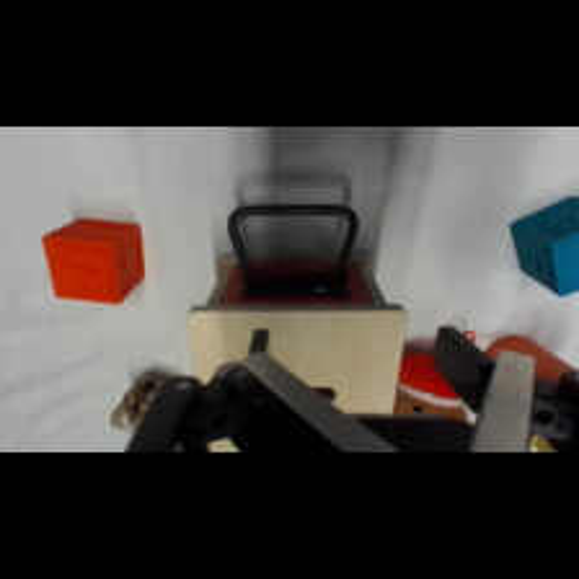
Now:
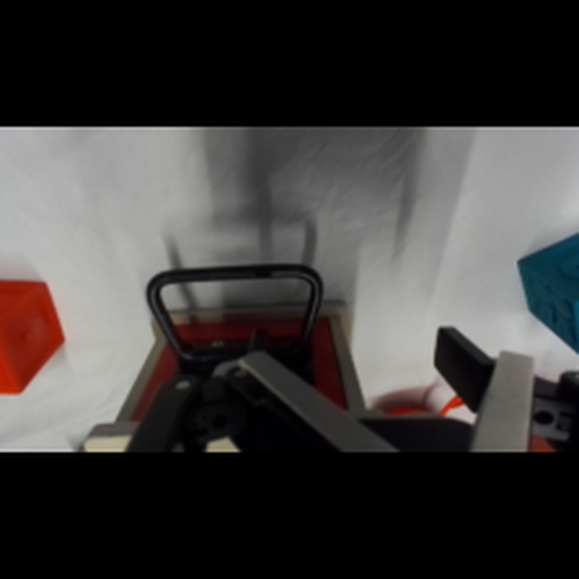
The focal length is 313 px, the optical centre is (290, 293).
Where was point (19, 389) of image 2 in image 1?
[119, 300]
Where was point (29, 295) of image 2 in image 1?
[128, 233]
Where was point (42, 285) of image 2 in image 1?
[138, 227]
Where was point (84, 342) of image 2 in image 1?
[159, 278]
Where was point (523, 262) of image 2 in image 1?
[514, 225]
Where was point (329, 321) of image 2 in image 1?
[358, 265]
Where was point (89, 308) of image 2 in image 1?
[168, 248]
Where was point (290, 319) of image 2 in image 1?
[326, 263]
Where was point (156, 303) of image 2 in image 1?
[234, 231]
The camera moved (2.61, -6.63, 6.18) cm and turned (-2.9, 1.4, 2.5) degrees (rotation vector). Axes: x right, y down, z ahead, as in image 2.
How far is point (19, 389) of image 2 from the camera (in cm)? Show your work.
In image 1: (119, 300)
Lens distortion: small
Without the rotation = (119, 300) rotated by (2.9, -1.4, -2.5) degrees = (109, 292)
Shift in y = 292 - 389 = -97 px
Pixels from centre = 292 - 293 = -1 px
Depth = (focal length × move down - pixels from centre × move ahead) / shift = (313 × (-6.63) - (-1) × 6.18) / (-97) = (-2075.19 - (-6.18)) / (-97) = -2069.01 / (-97) = 21.3 cm
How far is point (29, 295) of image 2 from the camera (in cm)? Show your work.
In image 1: (128, 233)
Lens distortion: small
Without the rotation = (128, 233) rotated by (2.9, -1.4, -2.5) degrees = (113, 223)
Shift in x = 113 - 29 = 84 px
Pixels from centre = 113 - 290 = -177 px
Depth = (focal length × move right - pixels from centre × move ahead) / shift = (313 × 2.61 - (-177) × 6.18) / 84 = (816.93 - (-1093.86)) / 84 = 1910.79 / 84 = 22.7 cm
